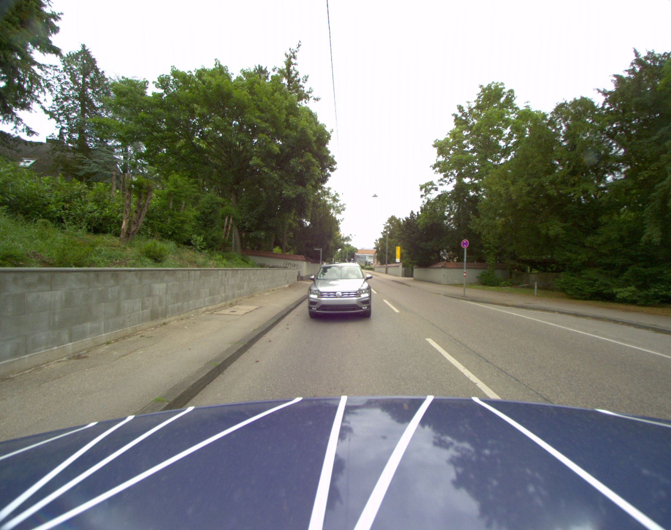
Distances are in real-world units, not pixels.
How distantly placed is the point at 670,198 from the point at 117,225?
1817 centimetres

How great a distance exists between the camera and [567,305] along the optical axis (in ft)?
36.1

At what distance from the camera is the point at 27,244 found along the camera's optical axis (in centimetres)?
557

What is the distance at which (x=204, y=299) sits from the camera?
23.8ft

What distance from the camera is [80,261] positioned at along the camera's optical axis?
17.0 ft

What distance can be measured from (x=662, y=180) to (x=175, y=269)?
1696 centimetres

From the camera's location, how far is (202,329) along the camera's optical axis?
5.96 m

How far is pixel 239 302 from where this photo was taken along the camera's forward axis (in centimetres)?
958

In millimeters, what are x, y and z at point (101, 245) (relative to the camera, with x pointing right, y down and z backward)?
(-5808, -485, -6599)

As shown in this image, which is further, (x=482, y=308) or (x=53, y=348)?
(x=482, y=308)

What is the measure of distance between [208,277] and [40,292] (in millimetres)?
4057

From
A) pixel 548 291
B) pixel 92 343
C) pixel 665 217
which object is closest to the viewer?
pixel 92 343

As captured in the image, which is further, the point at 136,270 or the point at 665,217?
the point at 665,217

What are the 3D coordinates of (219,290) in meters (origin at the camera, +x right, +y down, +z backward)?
(-3.60, 0.81, -8.09)

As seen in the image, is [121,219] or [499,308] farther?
[499,308]

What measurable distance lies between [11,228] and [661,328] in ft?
53.0

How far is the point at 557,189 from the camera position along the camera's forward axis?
11215 millimetres

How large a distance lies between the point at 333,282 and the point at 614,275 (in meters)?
13.0

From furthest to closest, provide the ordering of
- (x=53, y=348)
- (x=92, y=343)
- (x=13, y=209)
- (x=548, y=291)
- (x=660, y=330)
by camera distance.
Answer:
1. (x=548, y=291)
2. (x=660, y=330)
3. (x=13, y=209)
4. (x=92, y=343)
5. (x=53, y=348)

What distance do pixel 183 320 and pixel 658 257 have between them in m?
17.6

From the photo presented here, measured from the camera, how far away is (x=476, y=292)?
16.3 meters

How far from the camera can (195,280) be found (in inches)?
267

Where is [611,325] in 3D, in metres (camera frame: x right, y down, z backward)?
(8.40, 1.84, -7.40)
